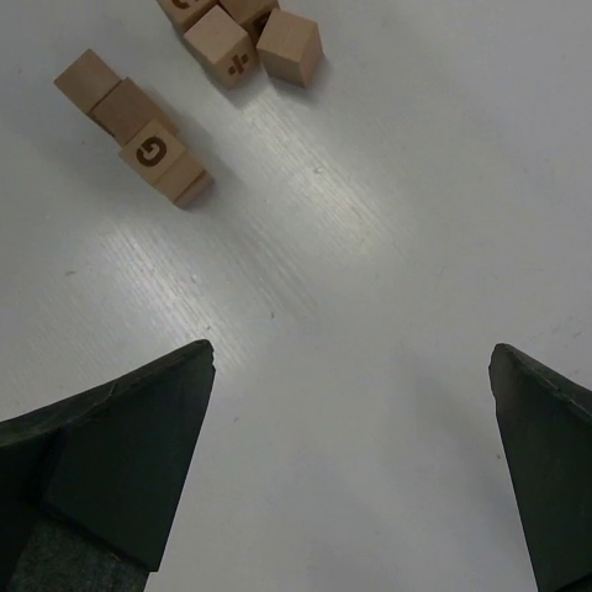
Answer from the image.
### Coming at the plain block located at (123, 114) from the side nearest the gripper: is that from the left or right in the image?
Right.

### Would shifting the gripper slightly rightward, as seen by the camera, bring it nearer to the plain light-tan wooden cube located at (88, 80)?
No.

